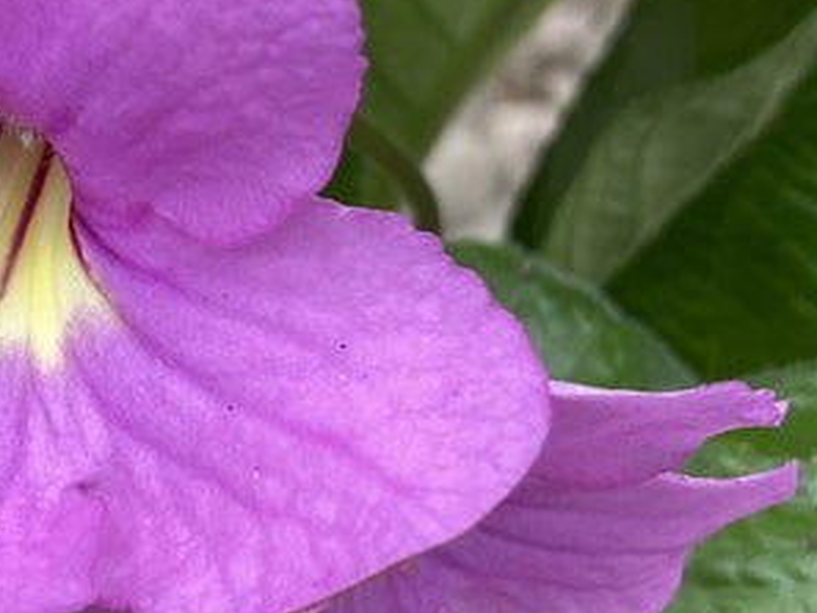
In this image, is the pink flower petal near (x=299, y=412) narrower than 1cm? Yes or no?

No

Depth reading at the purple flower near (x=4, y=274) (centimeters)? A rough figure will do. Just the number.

21

